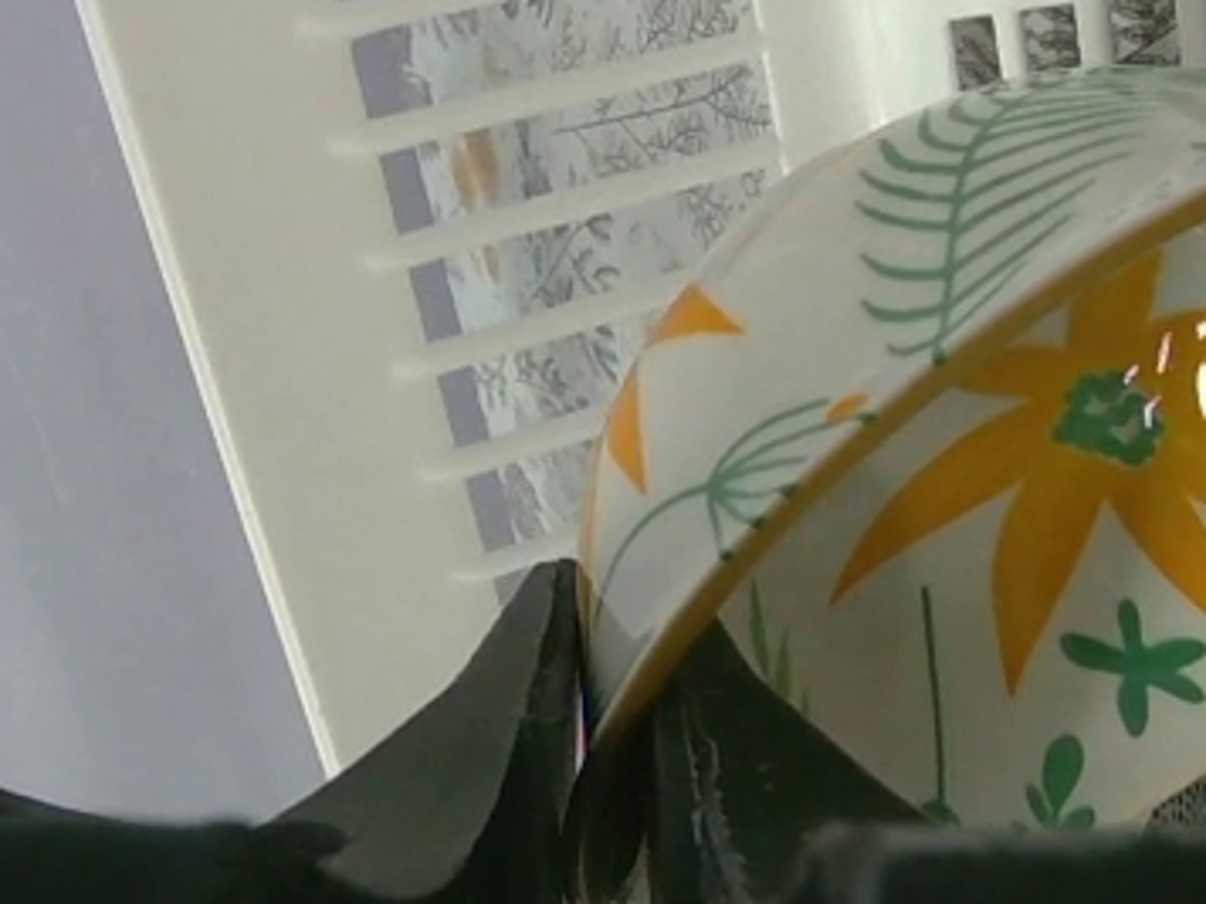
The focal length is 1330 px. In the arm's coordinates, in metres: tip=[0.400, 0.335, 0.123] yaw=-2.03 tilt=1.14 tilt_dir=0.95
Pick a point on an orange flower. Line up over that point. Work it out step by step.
Orange flower: at (1126, 424)
Where the gripper would land: (1061, 411)
Error right in the picture ≈ 0.002 m
Error up in the picture ≈ -0.004 m
Picture right, in the arm's axes = (cos(yaw), sin(yaw)) = (cos(-2.03), sin(-2.03)) = (-0.443, -0.896)
Picture up, in the arm's axes = (-sin(yaw), cos(yaw)) = (0.896, -0.443)
Move = error right · picture right + error up · picture up = 0.002 · (-0.443, -0.896) + (-0.004) · (0.896, -0.443) = (-0.004, 0.000) m
New position = tip + move = (0.400, 0.335) + (-0.004, 0.000) = (0.396, 0.335) m
Length of the move = √((-0.004)² + 0.000²) = 0.004 m
Already lined up (within 0.02 m)? 0.004 < 0.02, so yes
